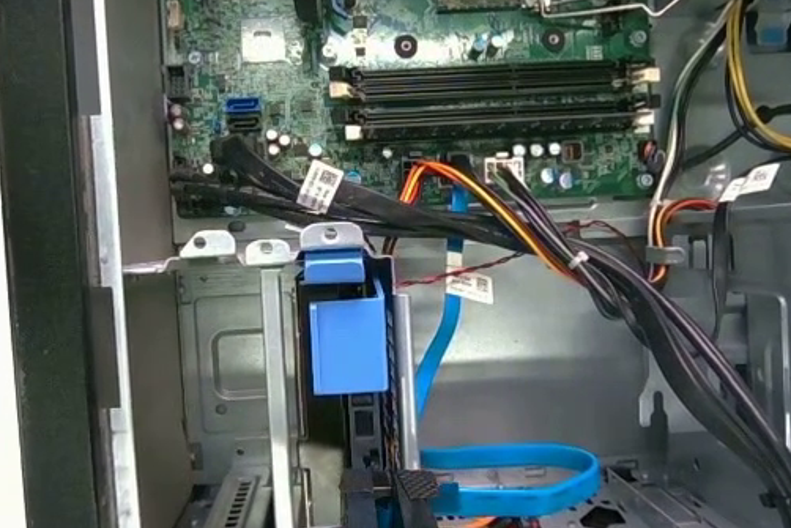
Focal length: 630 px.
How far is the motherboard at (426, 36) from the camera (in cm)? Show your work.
True size ≈ 24.5 cm
Endpoints: (164, 36), (648, 36)
Size in pixels = 648 - 164 = 484 px
Distance = focal length × true size / size in pixels = 630 × 24.5 / 484 = 31.9 cm
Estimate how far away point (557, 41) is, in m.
0.316
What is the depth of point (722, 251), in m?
0.256
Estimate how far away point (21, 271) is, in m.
0.156
